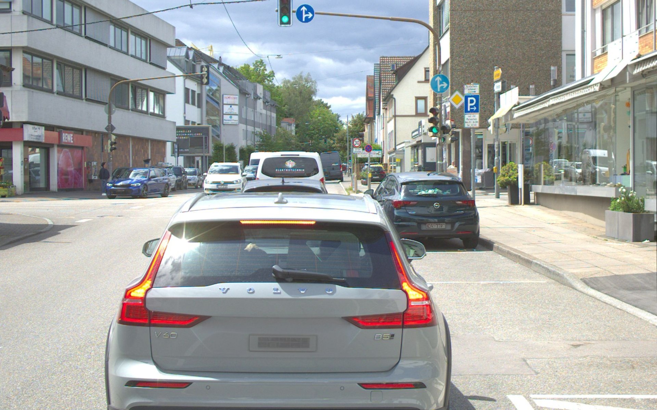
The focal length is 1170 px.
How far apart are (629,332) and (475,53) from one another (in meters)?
42.1

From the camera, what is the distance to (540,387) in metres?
8.94

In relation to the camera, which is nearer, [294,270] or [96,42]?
[294,270]

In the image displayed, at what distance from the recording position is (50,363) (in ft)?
32.6

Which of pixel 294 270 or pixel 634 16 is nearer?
pixel 294 270

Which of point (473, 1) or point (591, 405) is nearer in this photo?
point (591, 405)

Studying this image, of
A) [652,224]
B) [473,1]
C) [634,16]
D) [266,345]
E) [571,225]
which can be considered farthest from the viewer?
[473,1]

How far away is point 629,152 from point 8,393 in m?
20.9

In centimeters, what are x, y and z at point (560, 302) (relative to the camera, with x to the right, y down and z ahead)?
(286, 123, 1432)

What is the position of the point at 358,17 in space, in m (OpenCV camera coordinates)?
(0.97, -5.60, 36.03)

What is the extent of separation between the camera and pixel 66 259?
817 inches

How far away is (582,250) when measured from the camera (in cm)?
1977

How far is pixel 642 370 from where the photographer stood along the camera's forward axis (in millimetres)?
9717

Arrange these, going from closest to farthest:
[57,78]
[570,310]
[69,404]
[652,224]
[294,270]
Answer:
[294,270], [69,404], [570,310], [652,224], [57,78]

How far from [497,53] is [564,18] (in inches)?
135

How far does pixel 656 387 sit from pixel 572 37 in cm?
4588

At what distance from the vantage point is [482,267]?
733 inches

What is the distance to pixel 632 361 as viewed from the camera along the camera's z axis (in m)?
10.1

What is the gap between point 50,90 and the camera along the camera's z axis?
199ft

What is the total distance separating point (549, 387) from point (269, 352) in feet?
12.6

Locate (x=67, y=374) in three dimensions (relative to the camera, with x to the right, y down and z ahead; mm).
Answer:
(-2049, 1372, 9292)

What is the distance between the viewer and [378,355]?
565 centimetres

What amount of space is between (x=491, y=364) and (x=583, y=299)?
4870 millimetres
